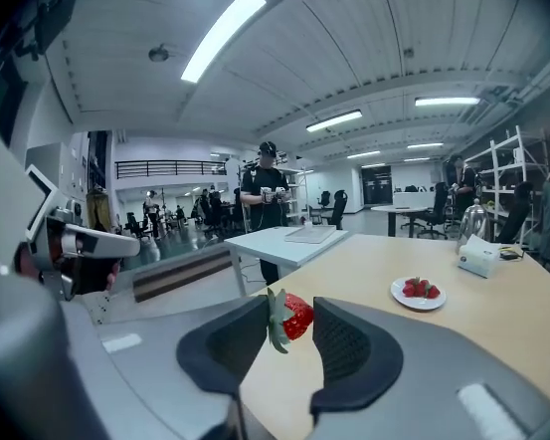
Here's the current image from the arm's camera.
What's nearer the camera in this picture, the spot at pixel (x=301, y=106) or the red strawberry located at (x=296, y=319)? red strawberry located at (x=296, y=319)
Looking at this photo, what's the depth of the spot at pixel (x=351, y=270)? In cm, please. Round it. 49
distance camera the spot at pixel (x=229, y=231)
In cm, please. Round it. 424
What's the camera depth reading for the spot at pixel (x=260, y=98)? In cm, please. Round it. 225
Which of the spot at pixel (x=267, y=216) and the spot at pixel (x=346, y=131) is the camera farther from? spot at pixel (x=346, y=131)
